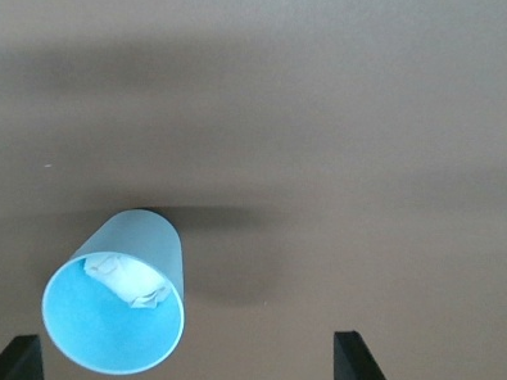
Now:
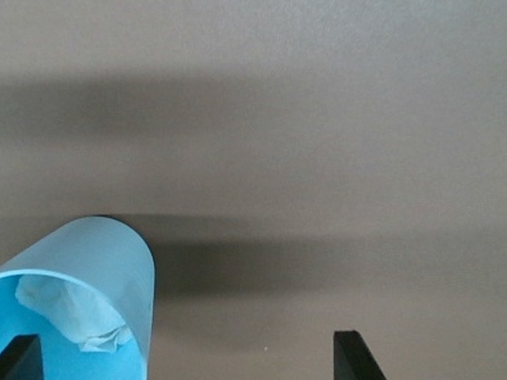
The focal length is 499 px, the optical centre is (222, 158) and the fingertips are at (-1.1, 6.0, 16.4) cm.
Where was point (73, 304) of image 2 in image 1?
[125, 274]
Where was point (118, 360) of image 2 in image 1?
[159, 312]
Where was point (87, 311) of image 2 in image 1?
[135, 278]
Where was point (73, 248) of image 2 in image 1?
[122, 235]
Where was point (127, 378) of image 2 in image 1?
[167, 324]
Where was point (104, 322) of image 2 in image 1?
[147, 286]
